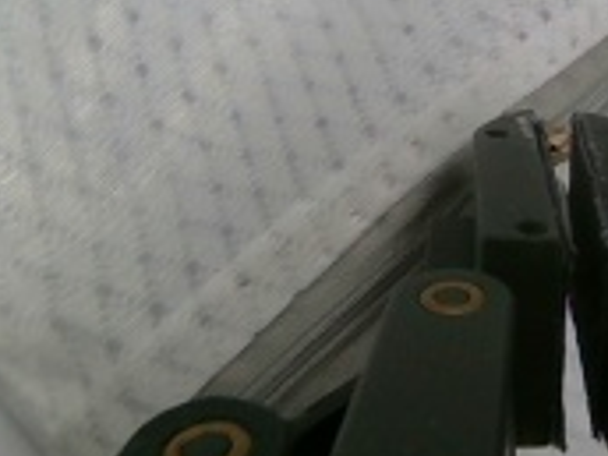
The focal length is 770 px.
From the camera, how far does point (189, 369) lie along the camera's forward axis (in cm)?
10.5

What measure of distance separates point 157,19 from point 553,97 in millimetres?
75

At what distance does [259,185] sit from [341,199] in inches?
0.61

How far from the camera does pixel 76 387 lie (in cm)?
11.6

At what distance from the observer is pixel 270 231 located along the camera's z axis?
0.112m

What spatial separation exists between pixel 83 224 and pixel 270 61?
0.038 metres

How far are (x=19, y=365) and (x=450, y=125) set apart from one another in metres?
0.073

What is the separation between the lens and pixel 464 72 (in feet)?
0.434

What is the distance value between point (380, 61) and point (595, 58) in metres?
0.052

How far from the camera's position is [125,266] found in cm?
11.8

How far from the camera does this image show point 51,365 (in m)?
0.115

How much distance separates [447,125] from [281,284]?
0.136 ft

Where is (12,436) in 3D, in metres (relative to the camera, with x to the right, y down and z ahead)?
(-0.037, 0.027, 0.114)

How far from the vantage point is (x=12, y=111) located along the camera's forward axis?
0.382 feet

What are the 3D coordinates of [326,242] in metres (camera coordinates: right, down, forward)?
(0.004, 0.002, 0.114)

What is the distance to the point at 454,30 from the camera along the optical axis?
13.7 cm

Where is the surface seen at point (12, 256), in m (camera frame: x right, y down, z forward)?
(-0.038, 0.003, 0.115)

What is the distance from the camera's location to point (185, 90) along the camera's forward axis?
12.3 centimetres
